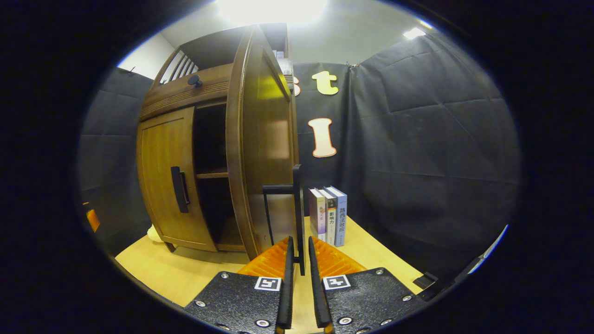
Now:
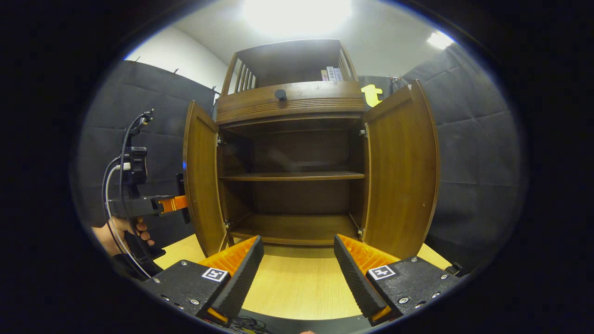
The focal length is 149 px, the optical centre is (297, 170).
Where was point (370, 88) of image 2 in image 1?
[323, 74]
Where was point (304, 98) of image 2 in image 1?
[219, 82]
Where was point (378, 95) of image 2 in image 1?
[332, 82]
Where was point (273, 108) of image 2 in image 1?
[188, 97]
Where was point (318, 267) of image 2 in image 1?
hidden
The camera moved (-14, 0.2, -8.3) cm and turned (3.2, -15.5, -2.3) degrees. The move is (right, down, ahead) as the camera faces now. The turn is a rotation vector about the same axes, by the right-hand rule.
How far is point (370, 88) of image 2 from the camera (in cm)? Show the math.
Same point in image 1: (323, 74)
Lens distortion: too large to triangulate
Depth ≈ 101.8 cm
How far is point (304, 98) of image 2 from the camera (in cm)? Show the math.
Same point in image 1: (219, 82)
Lens distortion: too large to triangulate
Depth ≈ 45.5 cm
